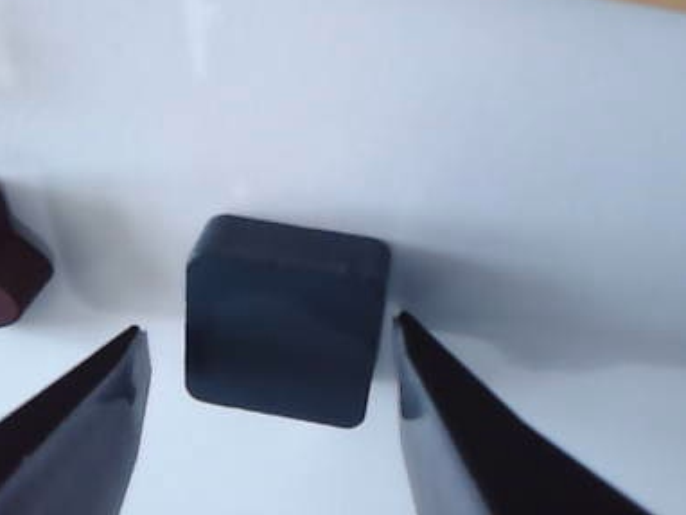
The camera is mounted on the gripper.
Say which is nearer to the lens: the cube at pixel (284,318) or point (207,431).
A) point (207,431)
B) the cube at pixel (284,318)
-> B) the cube at pixel (284,318)
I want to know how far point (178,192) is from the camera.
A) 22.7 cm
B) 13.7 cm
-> B) 13.7 cm
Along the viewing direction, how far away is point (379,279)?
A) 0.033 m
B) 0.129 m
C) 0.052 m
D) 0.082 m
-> B) 0.129 m
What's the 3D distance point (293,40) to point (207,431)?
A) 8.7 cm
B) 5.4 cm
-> A) 8.7 cm
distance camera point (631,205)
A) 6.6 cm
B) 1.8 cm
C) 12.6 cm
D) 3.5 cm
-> C) 12.6 cm
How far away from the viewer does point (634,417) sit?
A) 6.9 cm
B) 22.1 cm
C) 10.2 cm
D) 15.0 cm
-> D) 15.0 cm
